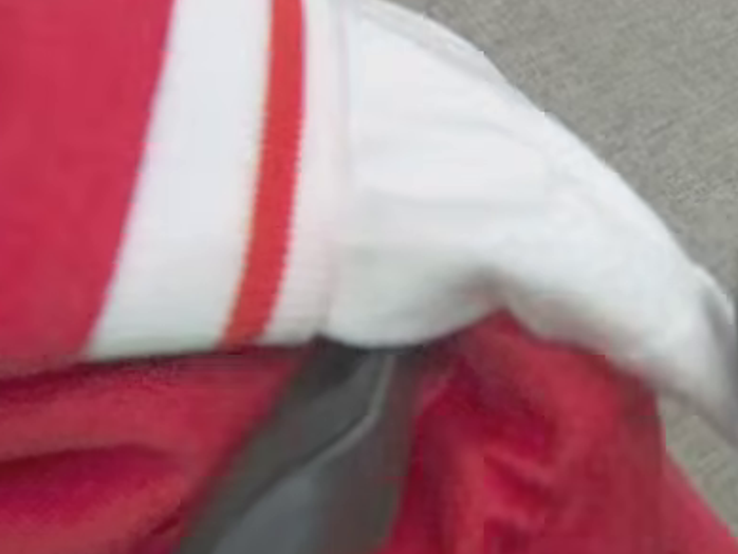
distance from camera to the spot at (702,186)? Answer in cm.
21.7
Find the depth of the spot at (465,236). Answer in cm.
8.8
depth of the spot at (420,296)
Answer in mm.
89
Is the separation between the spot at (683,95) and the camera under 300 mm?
yes
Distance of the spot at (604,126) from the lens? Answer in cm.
21.9
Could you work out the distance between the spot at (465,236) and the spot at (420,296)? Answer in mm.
7
